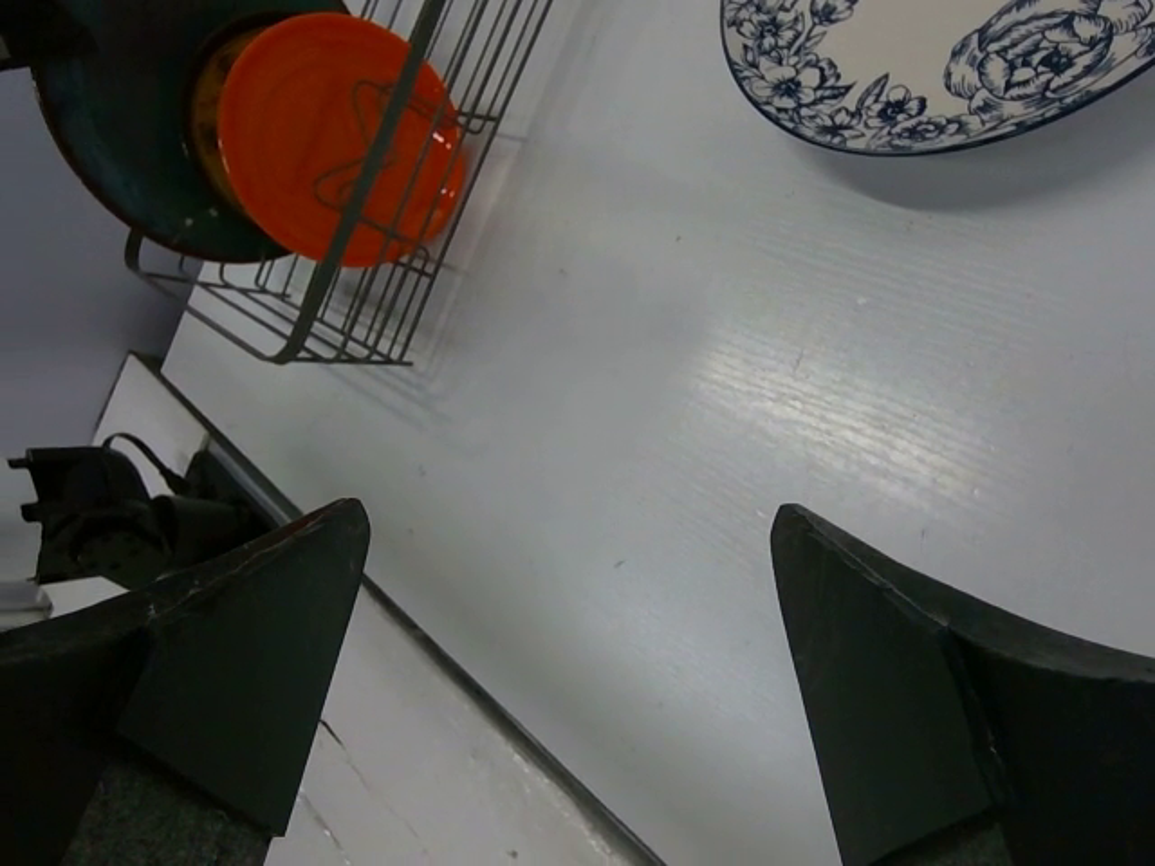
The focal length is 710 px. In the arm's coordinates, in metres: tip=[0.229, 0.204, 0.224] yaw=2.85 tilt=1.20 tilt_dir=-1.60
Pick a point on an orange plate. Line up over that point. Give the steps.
Orange plate: at (311, 82)
Going straight down, the gripper lands at: (843, 567)
Offset right in the picture ≈ -0.256 m
Offset up in the picture ≈ 0.291 m
Picture right, in the arm's axes = (cos(yaw), sin(yaw)) = (cos(2.85), sin(2.85)) = (-0.958, 0.287)
Picture up, in the arm's axes = (-sin(yaw), cos(yaw)) = (-0.287, -0.958)
Move = offset right × picture right + offset up × picture up = -0.256 × (-0.958, 0.287) + 0.291 × (-0.287, -0.958) = (0.162, -0.352) m
Goal = tip + move = (0.229, 0.204) + (0.162, -0.352) = (0.391, -0.148) m
Length of the move = √(0.162² + (-0.352)²) = 0.387 m
Lined up before the move (within 0.02 m)? 0.387 ≥ 0.02, so no
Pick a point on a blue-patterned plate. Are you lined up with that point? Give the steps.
Blue-patterned plate: at (859, 76)
Going straight down, the gripper lands at: (843, 567)
Offset right in the picture ≈ 0.036 m
Offset up in the picture ≈ 0.218 m
Picture right, in the arm's axes = (cos(yaw), sin(yaw)) = (cos(2.85), sin(2.85)) = (-0.958, 0.287)
Picture up, in the arm's axes = (-sin(yaw), cos(yaw)) = (-0.287, -0.958)
Move = offset right × picture right + offset up × picture up = 0.036 × (-0.958, 0.287) + 0.218 × (-0.287, -0.958) = (-0.097, -0.199) m
Goal = tip + move = (0.229, 0.204) + (-0.097, -0.199) = (0.132, 0.005) m
Length of the move = √((-0.097)² + (-0.199)²) = 0.221 m
Lined up (within 0.02 m)? 0.221 ≥ 0.02, so no
